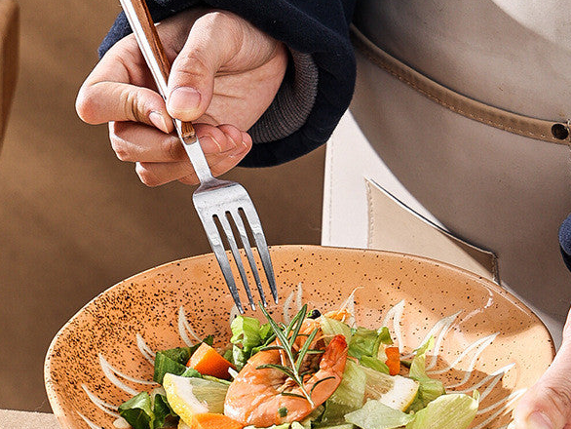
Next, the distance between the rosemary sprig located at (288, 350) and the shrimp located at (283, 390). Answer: 0.020 metres.
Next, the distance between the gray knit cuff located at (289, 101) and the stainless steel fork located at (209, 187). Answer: 0.141 metres.
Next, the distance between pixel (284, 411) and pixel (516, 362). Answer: 0.124 metres.
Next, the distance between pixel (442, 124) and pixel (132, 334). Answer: 0.217 metres.
